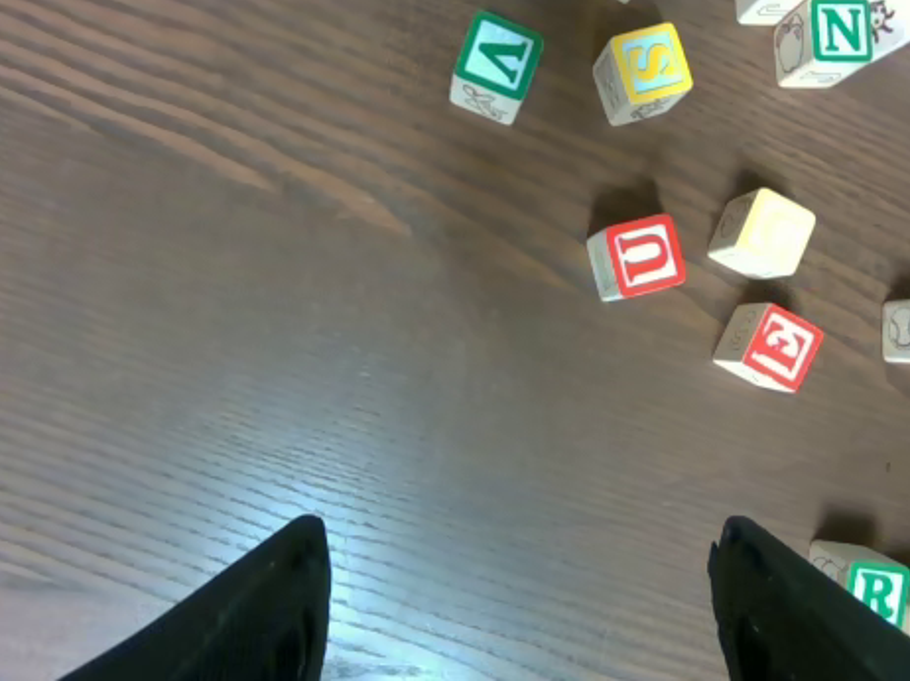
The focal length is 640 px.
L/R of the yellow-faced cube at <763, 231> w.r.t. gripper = right
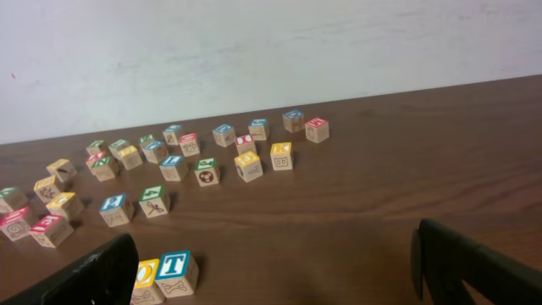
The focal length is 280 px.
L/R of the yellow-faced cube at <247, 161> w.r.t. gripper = left
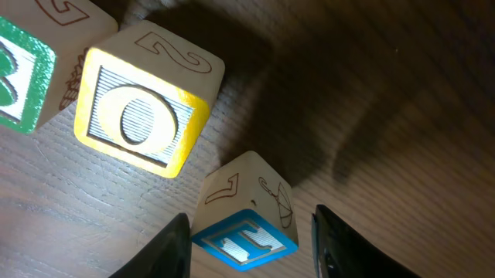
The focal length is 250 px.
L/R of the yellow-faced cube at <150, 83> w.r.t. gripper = left
